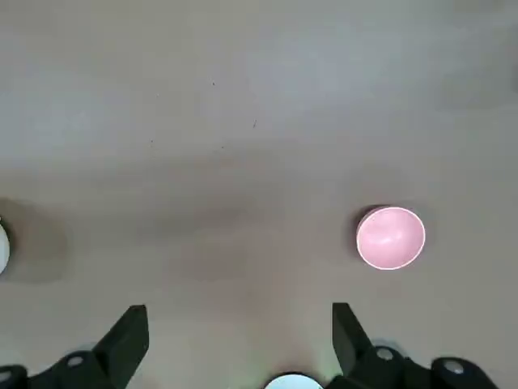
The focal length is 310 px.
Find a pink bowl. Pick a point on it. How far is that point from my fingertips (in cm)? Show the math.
Where the fingertips would meet: pixel (242, 305), depth ~ 15.6 cm
Pink bowl: pixel (391, 236), depth ~ 60.0 cm
Forward = object depth - fingertip depth = 60.0 - 15.6 = 44.4 cm
Right of the fingertips ~ 26.1 cm
Down from the fingertips ~ 2.3 cm
Total distance = sqrt(forward**2 + right**2 + down**2) = sqrt(44.4**2 + 26.1**2 + 2.3**2) = 51.6 cm
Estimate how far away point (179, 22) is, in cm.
53.2
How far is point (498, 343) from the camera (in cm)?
66.4
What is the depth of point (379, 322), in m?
0.663
